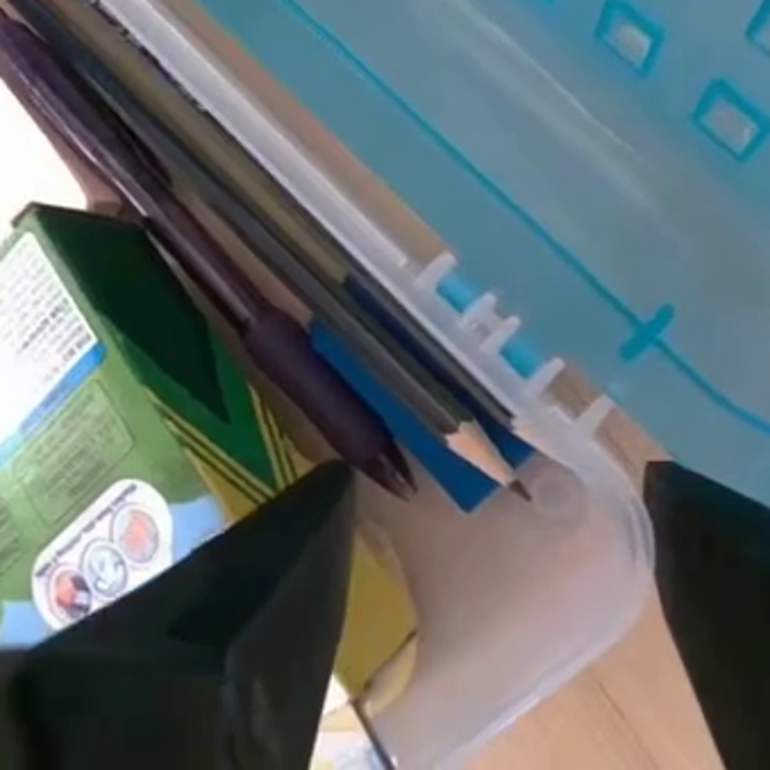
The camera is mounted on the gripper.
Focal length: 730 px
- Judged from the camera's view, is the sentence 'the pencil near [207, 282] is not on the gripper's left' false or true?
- false
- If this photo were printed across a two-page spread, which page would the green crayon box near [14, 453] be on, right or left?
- left
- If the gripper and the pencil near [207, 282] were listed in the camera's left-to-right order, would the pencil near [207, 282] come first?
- yes
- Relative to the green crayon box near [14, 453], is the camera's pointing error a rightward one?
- yes
